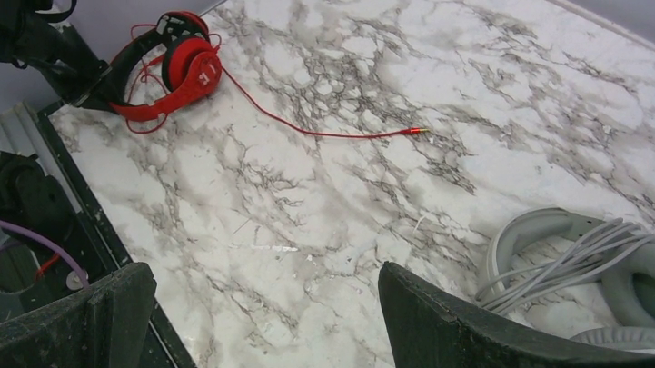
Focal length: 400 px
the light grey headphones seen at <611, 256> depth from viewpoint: 36.2 centimetres
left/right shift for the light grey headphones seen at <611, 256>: Right 31.5 centimetres
